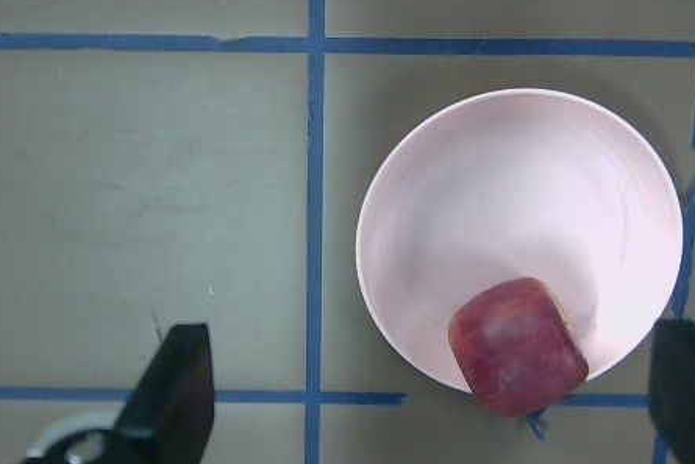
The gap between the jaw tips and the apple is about 270 mm.
